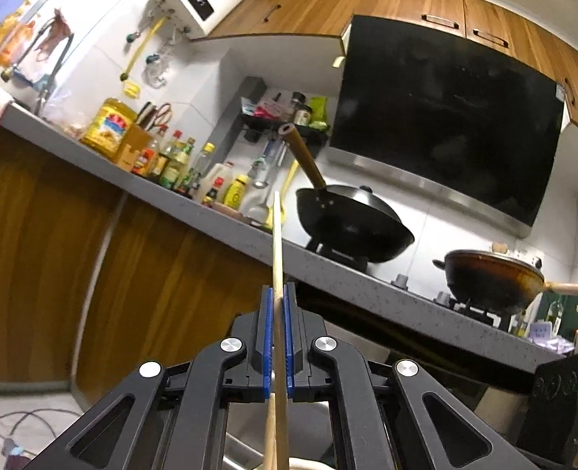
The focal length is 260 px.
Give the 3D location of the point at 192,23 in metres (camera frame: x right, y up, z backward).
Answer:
(-0.438, 0.981, -0.861)

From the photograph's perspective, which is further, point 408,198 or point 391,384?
point 408,198

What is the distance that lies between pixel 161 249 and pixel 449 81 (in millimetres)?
1025

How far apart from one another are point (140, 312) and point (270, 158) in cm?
80.8

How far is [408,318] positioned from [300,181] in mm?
828

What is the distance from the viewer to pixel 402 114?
0.808m

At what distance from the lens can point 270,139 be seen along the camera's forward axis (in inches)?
43.38

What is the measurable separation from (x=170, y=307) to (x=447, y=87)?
105.6cm

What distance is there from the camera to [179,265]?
480 mm

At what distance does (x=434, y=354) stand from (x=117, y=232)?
2.490 feet

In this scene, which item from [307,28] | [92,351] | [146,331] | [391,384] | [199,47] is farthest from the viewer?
[199,47]

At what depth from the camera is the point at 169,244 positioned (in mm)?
497

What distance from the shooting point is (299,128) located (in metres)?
1.006

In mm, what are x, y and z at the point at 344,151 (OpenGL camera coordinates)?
(216, 322, -971)

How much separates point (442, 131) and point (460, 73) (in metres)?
0.242

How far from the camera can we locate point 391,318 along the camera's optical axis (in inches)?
12.87

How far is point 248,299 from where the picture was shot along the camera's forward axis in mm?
423

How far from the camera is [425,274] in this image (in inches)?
33.44

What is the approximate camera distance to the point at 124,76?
2.687ft

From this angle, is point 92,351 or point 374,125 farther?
point 374,125

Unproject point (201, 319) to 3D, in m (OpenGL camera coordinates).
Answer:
(-0.156, -0.153, -0.440)

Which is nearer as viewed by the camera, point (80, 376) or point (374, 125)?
point (80, 376)

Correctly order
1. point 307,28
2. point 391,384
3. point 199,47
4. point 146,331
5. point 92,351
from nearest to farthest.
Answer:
1. point 391,384
2. point 146,331
3. point 92,351
4. point 307,28
5. point 199,47
